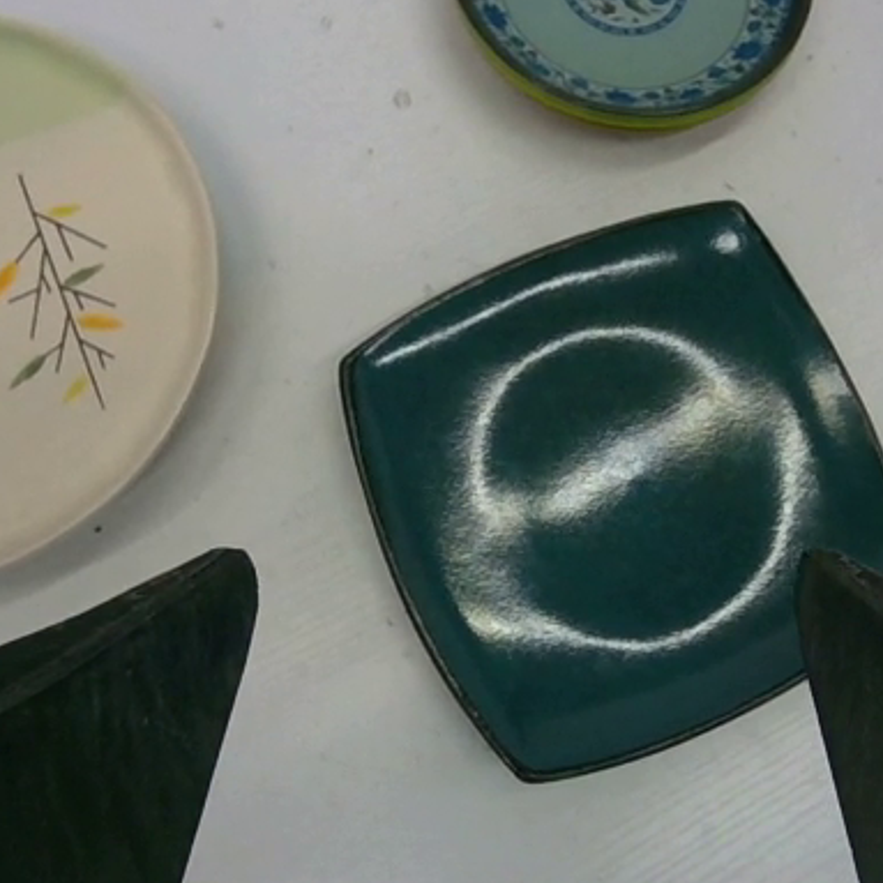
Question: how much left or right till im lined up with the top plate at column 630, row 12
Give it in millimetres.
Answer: 36 millimetres right

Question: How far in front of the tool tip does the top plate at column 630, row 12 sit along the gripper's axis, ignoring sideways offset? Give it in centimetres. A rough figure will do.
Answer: 29 centimetres

